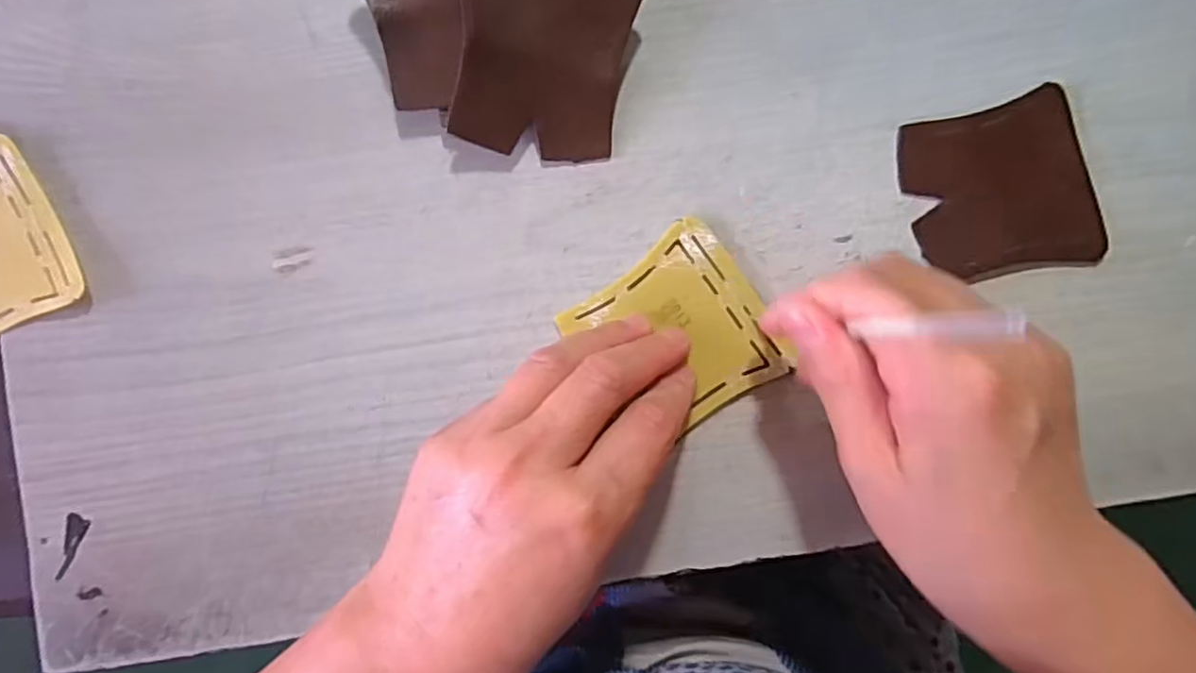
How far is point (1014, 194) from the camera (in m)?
0.28
